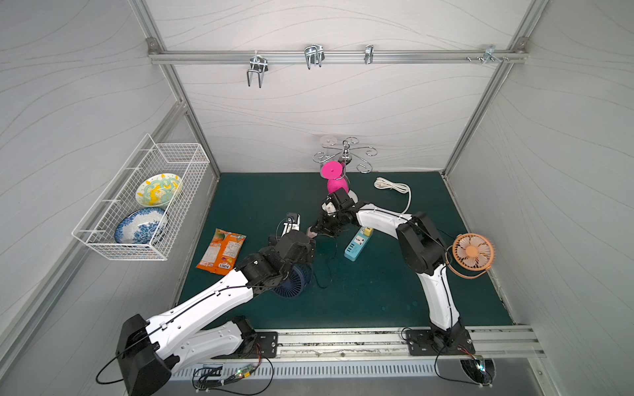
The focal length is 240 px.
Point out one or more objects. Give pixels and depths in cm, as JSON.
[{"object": "orange snack packet", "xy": [223, 249], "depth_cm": 93.5}, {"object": "blue patterned bowl", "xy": [142, 225], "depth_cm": 64.2}, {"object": "yellow patterned bowl", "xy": [158, 190], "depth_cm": 71.6}, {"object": "aluminium base rail", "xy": [294, 344], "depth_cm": 76.4}]
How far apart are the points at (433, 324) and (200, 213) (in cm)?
102.2
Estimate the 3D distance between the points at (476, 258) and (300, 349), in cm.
67.2
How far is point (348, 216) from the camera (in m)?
0.767
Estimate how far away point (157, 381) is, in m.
0.421
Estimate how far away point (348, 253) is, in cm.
92.8
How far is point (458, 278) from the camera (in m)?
0.881
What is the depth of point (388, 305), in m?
0.830
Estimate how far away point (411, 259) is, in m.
0.586
